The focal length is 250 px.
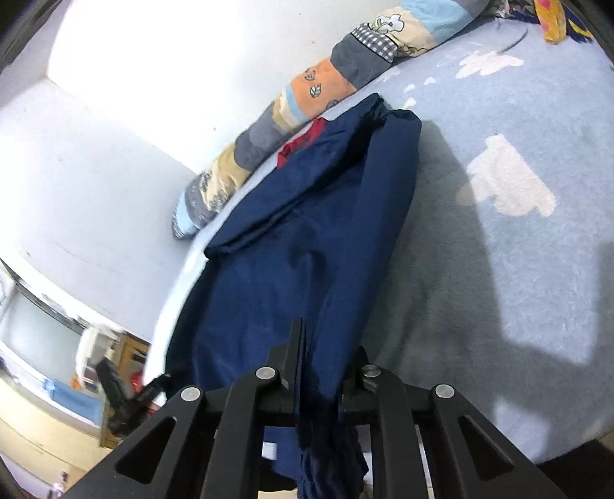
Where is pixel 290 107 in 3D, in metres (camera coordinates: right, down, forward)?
(-0.050, -0.425, 0.649)

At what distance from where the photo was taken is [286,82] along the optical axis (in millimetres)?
982

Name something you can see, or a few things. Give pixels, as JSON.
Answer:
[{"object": "window", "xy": [37, 327]}]

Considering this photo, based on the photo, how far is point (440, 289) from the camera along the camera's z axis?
15.6 centimetres

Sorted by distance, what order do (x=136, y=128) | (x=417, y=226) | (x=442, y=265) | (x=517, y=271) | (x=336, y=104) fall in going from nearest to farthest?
(x=517, y=271), (x=442, y=265), (x=417, y=226), (x=336, y=104), (x=136, y=128)

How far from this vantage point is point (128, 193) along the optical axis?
1.00 metres

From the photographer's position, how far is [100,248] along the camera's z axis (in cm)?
80.1

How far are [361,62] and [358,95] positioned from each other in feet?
0.33

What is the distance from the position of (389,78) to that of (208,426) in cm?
65.4

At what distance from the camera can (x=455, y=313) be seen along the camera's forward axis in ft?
0.45

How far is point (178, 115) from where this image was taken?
107.5cm

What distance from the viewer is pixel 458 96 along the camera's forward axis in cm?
24.4

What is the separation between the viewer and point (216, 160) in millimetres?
907

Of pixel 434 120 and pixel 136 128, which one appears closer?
pixel 434 120

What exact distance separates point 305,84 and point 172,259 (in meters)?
0.97

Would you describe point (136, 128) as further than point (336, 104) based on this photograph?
Yes

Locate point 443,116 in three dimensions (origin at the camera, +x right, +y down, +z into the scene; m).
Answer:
(0.175, -0.175, 0.249)

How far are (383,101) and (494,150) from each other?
0.29 meters
